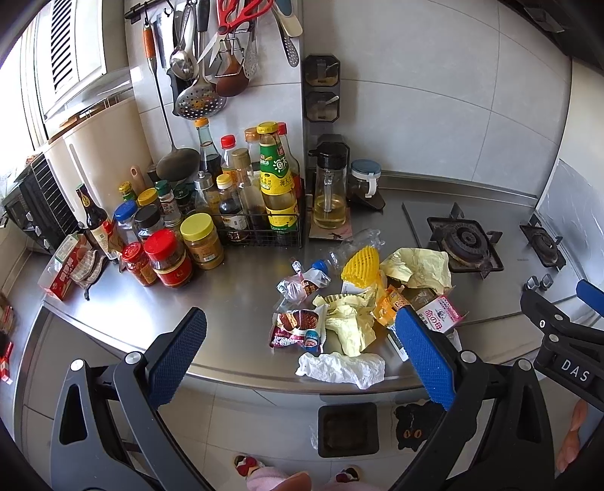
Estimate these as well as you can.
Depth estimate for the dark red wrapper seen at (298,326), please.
Roughly 32.9 centimeters.
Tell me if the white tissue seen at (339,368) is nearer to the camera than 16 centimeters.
No.
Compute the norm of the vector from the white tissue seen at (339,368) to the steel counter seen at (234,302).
Roughly 23.2 centimeters.
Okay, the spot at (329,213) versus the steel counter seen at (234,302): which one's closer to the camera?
The steel counter seen at (234,302).
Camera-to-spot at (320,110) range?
Roughly 48.5 centimeters.
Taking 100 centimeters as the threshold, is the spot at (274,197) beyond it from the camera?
No.
